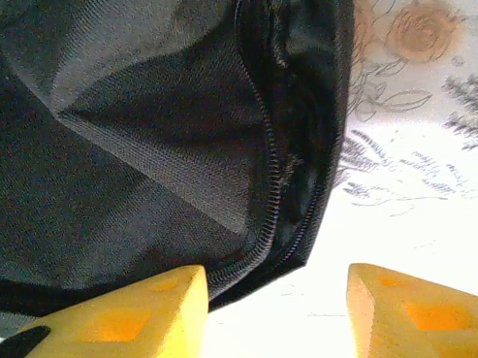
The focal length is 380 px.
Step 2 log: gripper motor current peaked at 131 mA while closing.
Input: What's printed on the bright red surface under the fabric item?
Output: The surface is white, not red; it has a floral print.
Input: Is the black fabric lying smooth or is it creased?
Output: It's creased, with visible folds across it.
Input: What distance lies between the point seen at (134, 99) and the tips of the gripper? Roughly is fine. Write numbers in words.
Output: Three inches
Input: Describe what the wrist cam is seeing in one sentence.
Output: A black fabric item with a zipper lies on a white surface with a printed floral pattern, with the gripper's yellow-orange fingers at the bottom edge.
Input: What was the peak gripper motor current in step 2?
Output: 131 mA
